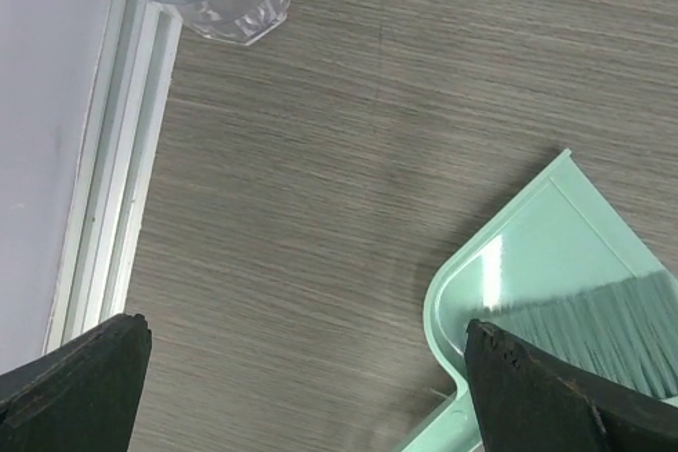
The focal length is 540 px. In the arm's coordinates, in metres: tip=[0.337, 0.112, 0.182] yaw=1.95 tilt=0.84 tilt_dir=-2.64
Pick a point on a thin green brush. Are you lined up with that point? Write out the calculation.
Thin green brush: pixel (624, 331)
Where the gripper would land if it went straight down: (349, 283)
Offset right in the image ≈ 0.153 m
Offset up in the image ≈ -0.024 m
Image right, in the arm's axes = (cos(yaw), sin(yaw)) = (cos(1.95), sin(1.95)) = (-0.370, 0.929)
Image up, in the arm's axes = (-sin(yaw), cos(yaw)) = (-0.929, -0.370)
Move = offset right · image right + offset up · image up = 0.153 · (-0.370, 0.929) + (-0.024) · (-0.929, -0.370) = (-0.034, 0.151) m
Target = tip + move = (0.337, 0.112) + (-0.034, 0.151) = (0.303, 0.263) m
Distance to move = √((-0.034)² + 0.151²) = 0.155 m
Lined up (within 0.02 m)? 0.155 ≥ 0.02, so no
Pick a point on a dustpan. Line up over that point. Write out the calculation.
Dustpan: pixel (557, 241)
Where the gripper would land if it went straight down: (349, 283)
Offset right in the image ≈ 0.114 m
Offset up in the image ≈ 0.024 m
Image right, in the arm's axes = (cos(yaw), sin(yaw)) = (cos(1.95), sin(1.95)) = (-0.370, 0.929)
Image up, in the arm's axes = (-sin(yaw), cos(yaw)) = (-0.929, -0.370)
Move = offset right · image right + offset up · image up = 0.114 · (-0.370, 0.929) + 0.024 · (-0.929, -0.370) = (-0.064, 0.097) m
Target = tip + move = (0.337, 0.112) + (-0.064, 0.097) = (0.273, 0.209) m
Distance to move = √((-0.064)² + 0.097²) = 0.116 m
Lined up already (within 0.02 m)? 0.116 ≥ 0.02, so no
